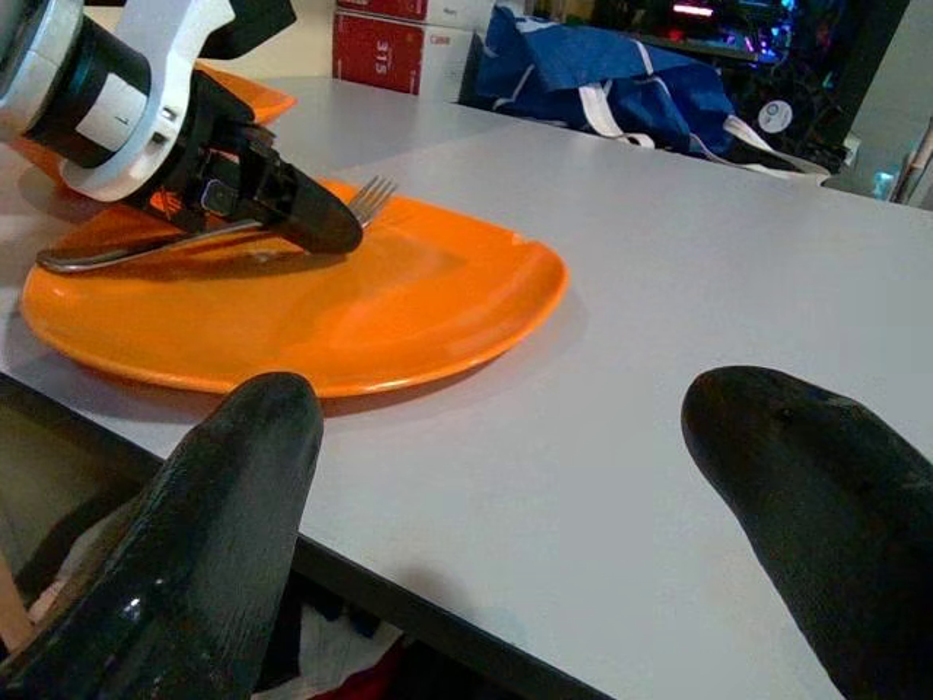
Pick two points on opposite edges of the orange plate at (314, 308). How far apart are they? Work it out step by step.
Physical size ≈ 20.8 cm
Edge pixels: (67, 356), (563, 261)
Apparent size = √((563 − 67)² + (356 − 261)²) = 505 px
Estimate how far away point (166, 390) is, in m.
0.20
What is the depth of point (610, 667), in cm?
13.2
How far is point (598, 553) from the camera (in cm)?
16.0
